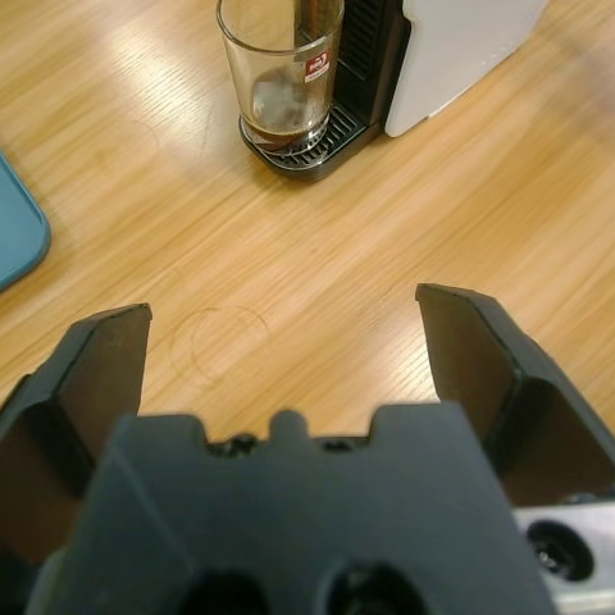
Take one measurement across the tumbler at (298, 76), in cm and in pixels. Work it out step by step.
Actual span: about 6.3 cm
Opposite edges: (232, 76), (335, 76)
Apparent span = 335 - 232 = 103 px
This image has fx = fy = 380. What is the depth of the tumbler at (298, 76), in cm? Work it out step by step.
Distance from the camera = focal length * actual span / apparent span = 380 * 6.3 / 103 = 23.2 cm
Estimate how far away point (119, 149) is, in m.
0.325
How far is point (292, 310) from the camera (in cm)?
28.3
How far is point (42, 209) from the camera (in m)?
0.311
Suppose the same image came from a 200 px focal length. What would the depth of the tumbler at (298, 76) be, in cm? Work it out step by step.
Distance from the camera = focal length * actual span / apparent span = 200 * 6.3 / 103 = 12.2 cm
